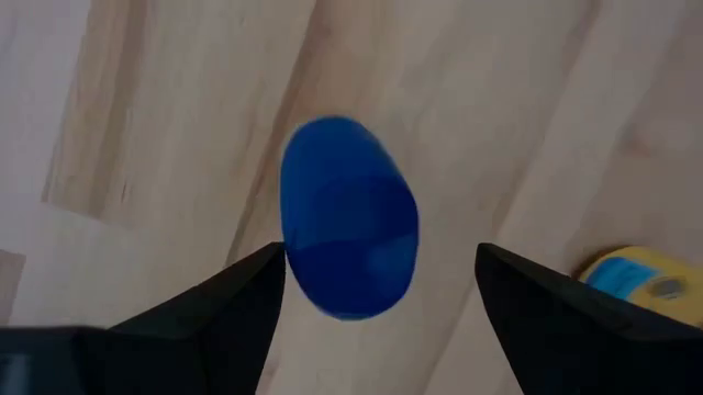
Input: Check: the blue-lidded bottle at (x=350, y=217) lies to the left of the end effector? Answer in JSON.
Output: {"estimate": true}
